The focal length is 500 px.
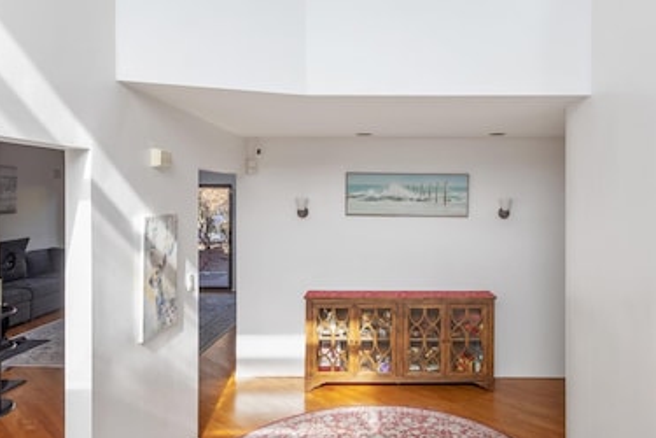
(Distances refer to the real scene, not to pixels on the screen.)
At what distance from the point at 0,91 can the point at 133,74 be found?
849 mm

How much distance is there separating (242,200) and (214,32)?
254 cm

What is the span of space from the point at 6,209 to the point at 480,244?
6.85m

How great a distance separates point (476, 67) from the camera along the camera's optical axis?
110 inches

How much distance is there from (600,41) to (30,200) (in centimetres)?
850

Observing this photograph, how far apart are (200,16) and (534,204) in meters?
3.61

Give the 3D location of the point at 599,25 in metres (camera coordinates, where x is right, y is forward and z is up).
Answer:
(1.47, 2.59, 1.05)

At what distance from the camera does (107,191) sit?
2.48 m

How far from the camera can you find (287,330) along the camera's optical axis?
16.5 ft

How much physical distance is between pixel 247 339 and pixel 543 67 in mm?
3671

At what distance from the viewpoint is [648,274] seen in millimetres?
2091

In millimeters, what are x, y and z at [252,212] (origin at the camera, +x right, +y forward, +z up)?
(-742, 5031, 68)

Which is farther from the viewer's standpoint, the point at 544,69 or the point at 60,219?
the point at 60,219

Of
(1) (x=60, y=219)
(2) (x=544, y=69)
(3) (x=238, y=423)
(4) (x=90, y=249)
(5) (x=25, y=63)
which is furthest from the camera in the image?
(1) (x=60, y=219)

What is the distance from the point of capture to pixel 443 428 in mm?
3783

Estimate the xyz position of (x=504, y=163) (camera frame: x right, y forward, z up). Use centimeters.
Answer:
(176, 483, 55)

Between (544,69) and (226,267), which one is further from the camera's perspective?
(226,267)

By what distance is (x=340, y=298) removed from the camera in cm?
465

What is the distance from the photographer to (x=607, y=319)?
2495 mm

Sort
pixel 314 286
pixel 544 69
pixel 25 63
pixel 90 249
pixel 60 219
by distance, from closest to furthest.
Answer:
pixel 25 63, pixel 90 249, pixel 544 69, pixel 314 286, pixel 60 219

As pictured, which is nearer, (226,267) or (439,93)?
(439,93)

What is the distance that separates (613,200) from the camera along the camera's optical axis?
2.42 metres

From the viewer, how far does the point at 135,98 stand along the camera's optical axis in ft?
9.00
